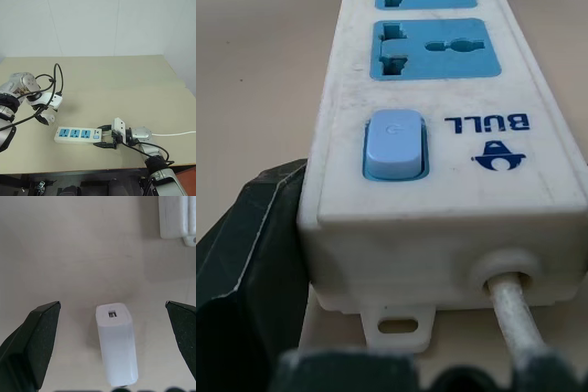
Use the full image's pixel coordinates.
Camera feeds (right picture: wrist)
the blue switch @ 394,144 depth:
7.9 cm.
object width the blue switch @ 394,144:
1.1 cm.
